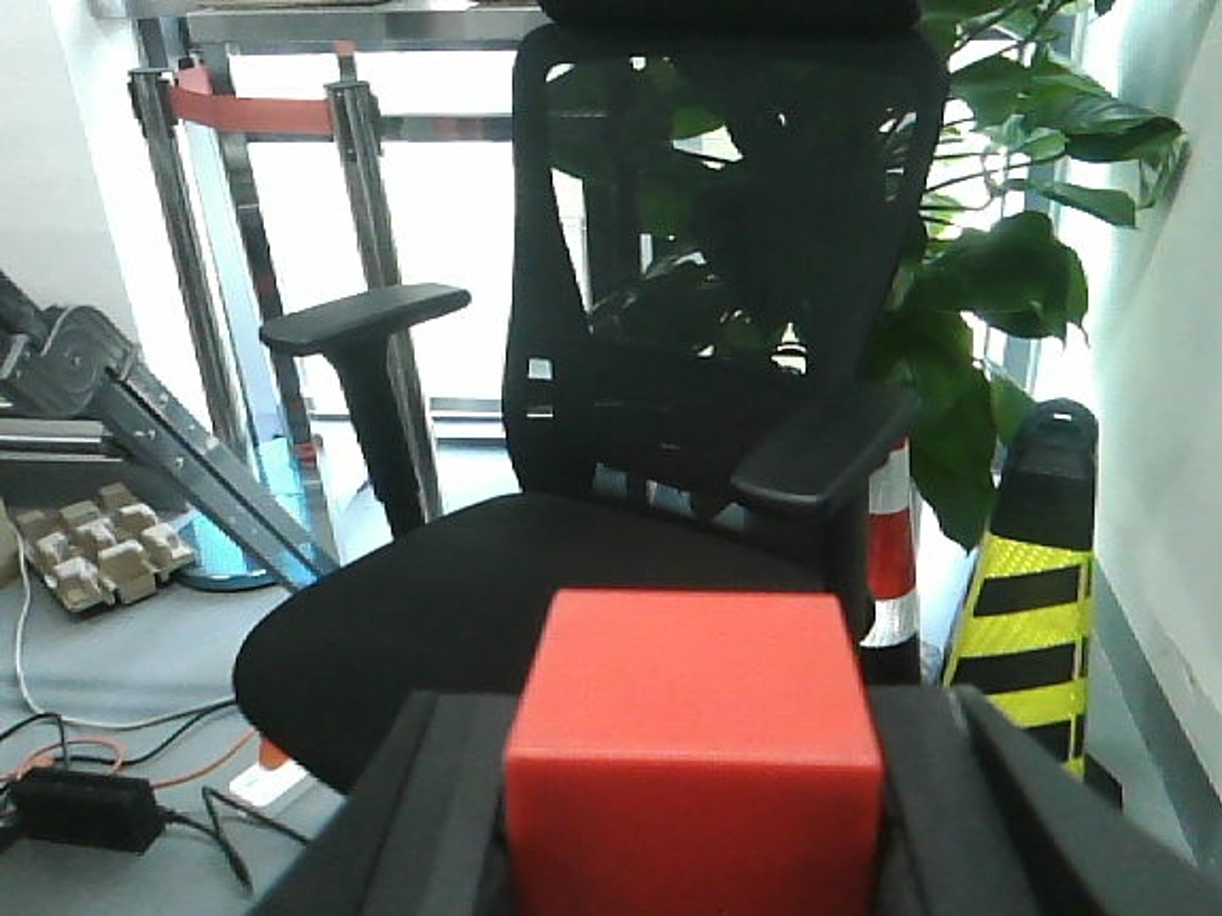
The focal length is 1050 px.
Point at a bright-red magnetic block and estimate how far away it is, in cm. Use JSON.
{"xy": [696, 770], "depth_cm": 7.9}
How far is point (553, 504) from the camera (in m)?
1.198
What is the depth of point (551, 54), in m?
1.108
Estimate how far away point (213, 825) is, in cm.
137.1
